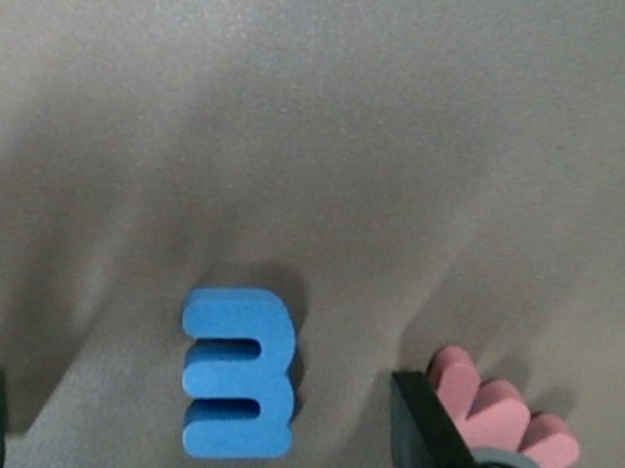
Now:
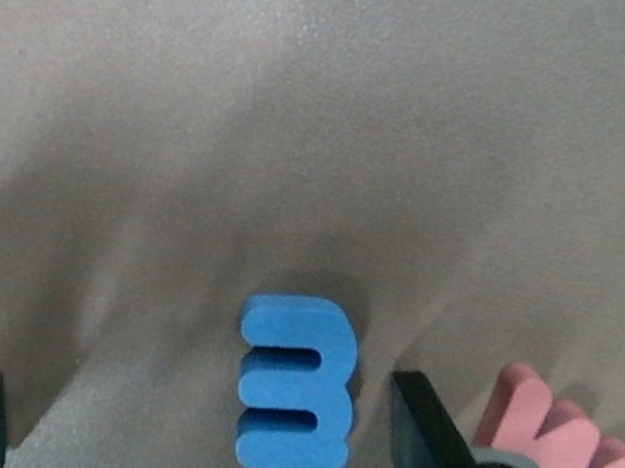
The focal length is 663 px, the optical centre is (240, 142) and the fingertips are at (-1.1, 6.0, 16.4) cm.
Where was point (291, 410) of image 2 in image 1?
[234, 399]
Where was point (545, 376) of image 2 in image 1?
[476, 359]
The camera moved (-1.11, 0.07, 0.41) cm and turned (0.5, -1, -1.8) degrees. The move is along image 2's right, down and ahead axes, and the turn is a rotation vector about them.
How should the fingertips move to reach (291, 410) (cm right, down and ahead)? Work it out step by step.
Match in image 1: (234, 399)
Lens distortion: small
With the camera's turn undone = (234, 399) rotated by (-0.5, 1, 1.8) degrees = (237, 406)
Shift in x = 237 - 291 = -54 px
Pixels from centre = 237 - 240 = -3 px
Depth = (focal length * move right - pixels from centre * move ahead) / shift = (663 * (-1.11) - (-3) * 0.41) / (-54) = (-735.93 - (-1.23)) / (-54) = -734.7 / (-54) = 13.6 cm
Right of the camera = (x - centre x) * depth / focal length = (291 - 240) * 13.6 / 663 = 1.0 cm
Down from the camera = (y - centre y) * depth / focal length = (410 - 142) * 13.6 / 663 = 5.5 cm
Offset = (right, down, depth) - fingertips = (1.0, 5.5, 13.6) - (-1.1, 6.0, 16.4) = (2.1, -0.5, -2.8) cm
If I closed now, would that point be between the fingertips? maybe
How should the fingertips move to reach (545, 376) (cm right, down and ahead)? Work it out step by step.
Match in image 1: (476, 359)
Lens distortion: small
With the camera's turn undone = (476, 359) rotated by (-0.5, 1, 1.8) degrees = (483, 374)
Shift in x = 483 - 545 = -62 px
Pixels from centre = 483 - 240 = 243 px
Depth = (focal length * move right - pixels from centre * move ahead) / shift = (663 * (-1.11) - 243 * 0.41) / (-62) = (-735.93 - 99.63) / (-62) = -835.56 / (-62) = 13.5 cm
Right of the camera = (x - centre x) * depth / focal length = (545 - 240) * 13.5 / 663 = 6.2 cm
Down from the camera = (y - centre y) * depth / focal length = (376 - 142) * 13.5 / 663 = 4.8 cm
Offset = (right, down, depth) - fingertips = (6.2, 4.8, 13.5) - (-1.1, 6.0, 16.4) = (7.3, -1.2, -2.9) cm
If I closed now, would that point be between the fingertips? no
